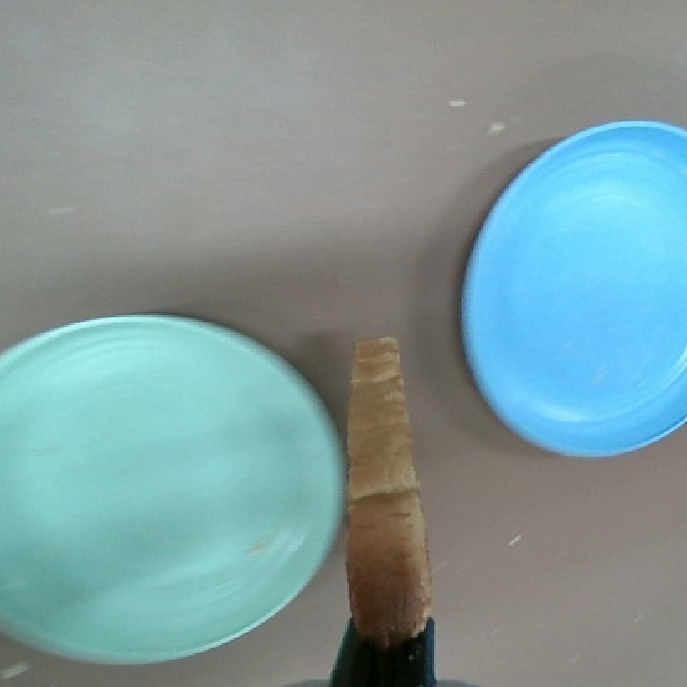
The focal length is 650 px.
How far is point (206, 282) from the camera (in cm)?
34.0
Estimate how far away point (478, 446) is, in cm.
41.9
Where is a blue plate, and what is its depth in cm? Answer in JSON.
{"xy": [612, 285], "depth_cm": 39.5}
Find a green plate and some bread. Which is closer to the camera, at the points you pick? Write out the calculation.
Green plate: pixel (124, 486), depth ≈ 35.5 cm
Bread: pixel (382, 505), depth ≈ 13.9 cm
Compare the depths: 13.9 < 35.5
Answer: bread
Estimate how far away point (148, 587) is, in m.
0.38
